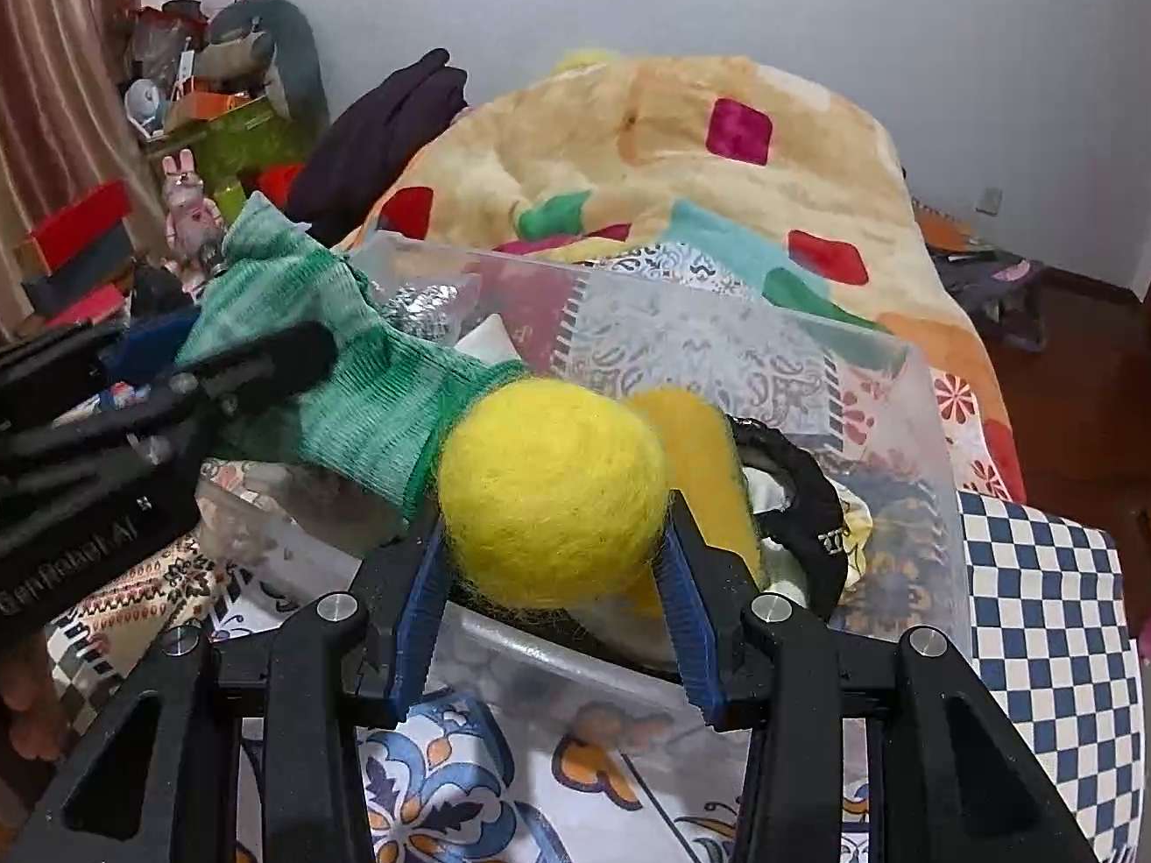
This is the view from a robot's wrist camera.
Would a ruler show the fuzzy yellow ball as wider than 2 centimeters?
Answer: Yep
